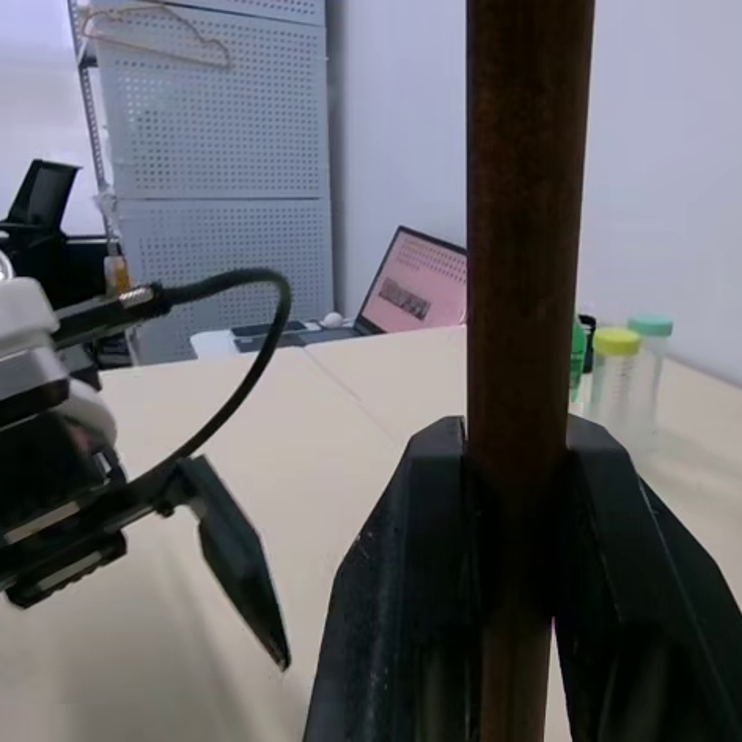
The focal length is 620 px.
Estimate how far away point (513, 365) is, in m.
0.07
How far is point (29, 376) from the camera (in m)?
0.17
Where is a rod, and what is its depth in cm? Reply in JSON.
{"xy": [527, 46], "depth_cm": 6.1}
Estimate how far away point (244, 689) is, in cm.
29.0
